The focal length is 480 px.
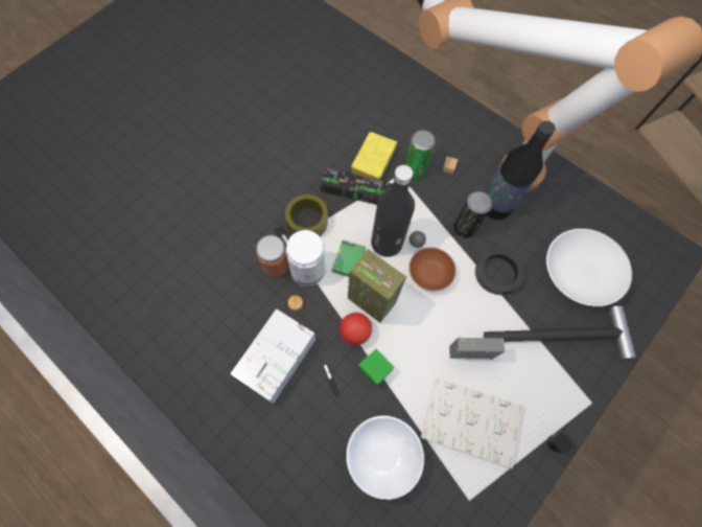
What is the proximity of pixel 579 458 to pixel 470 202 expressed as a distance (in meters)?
1.014

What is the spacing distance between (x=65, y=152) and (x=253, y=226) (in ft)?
1.776

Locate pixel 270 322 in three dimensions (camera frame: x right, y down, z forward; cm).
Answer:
(-16.9, 12.2, 99.6)

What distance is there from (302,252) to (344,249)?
0.513ft

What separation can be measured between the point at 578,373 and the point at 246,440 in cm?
70.5

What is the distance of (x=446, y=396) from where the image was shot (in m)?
1.000

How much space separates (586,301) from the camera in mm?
1074

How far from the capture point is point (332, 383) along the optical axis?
1007mm

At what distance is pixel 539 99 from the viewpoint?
2.071 meters

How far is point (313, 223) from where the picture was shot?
3.785 feet

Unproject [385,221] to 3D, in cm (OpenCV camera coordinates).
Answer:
(6.8, -8.4, 96.7)

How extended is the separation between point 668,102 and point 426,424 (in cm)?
188.5

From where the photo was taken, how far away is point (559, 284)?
1.098 meters

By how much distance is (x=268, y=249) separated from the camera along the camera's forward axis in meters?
1.014

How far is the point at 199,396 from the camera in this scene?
99.7 cm

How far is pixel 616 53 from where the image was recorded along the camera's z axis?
0.781 metres

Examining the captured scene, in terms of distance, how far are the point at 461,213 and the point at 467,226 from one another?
0.032m

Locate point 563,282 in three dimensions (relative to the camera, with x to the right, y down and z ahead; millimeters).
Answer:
(476, 43, 1112)
